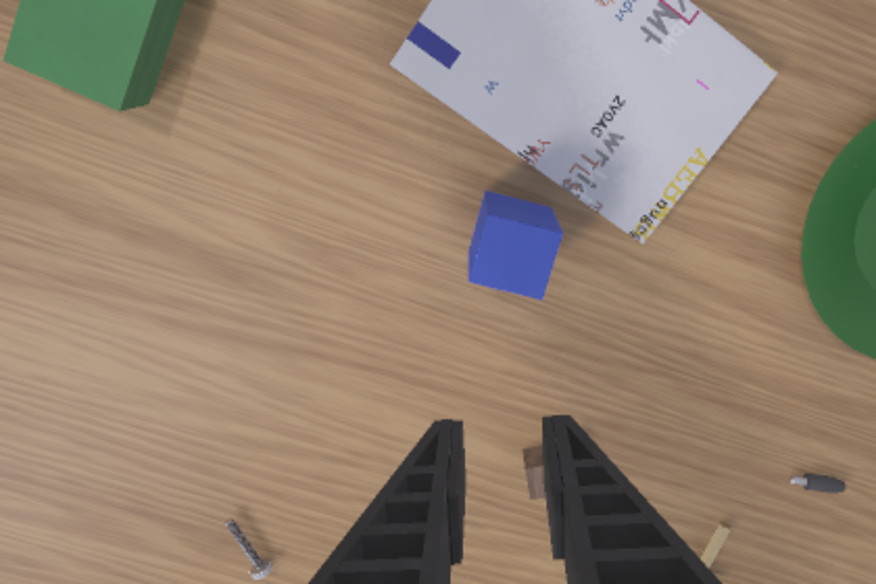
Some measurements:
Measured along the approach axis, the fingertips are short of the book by 26.4 cm.
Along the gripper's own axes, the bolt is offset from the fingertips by 15.7 cm left, 23.8 cm down and 26.1 cm forward.
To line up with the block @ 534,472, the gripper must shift right.
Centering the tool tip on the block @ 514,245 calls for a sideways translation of 1.0 cm right.
